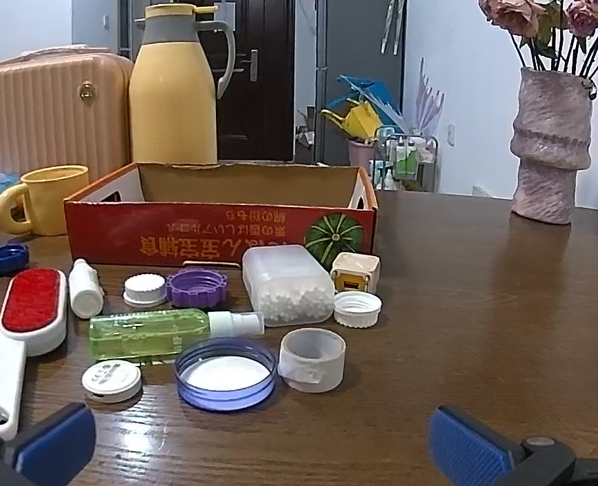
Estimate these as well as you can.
<question>Work out how far the point at column 5, row 267 is from the camera's viewpoint.</question>
<answer>Around 489 mm</answer>
<question>Taking the point at column 139, row 407 as the closer one, how much farther is the point at column 478, row 152?</question>
<answer>Around 1434 mm</answer>
<question>Distance between the point at column 158, row 99 and the point at column 478, row 152 please</question>
<answer>Around 1318 mm</answer>
<question>Give me the range from the camera to the point at column 357, row 139.</question>
<answer>Around 2980 mm</answer>
<question>What depth does the camera see the point at column 237, row 282 at?</question>
<answer>Around 494 mm</answer>
<question>which one is more distant the point at column 158, row 99 or the point at column 294, row 430</question>
<answer>The point at column 158, row 99</answer>
